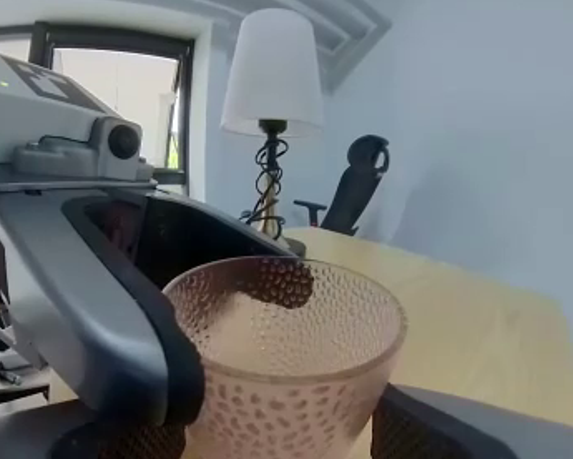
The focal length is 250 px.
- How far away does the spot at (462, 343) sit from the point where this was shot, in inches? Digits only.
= 7.9
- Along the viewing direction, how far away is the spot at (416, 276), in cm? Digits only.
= 37.0
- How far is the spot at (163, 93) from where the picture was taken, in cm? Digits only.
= 144.4
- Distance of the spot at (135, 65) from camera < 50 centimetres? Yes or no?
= No
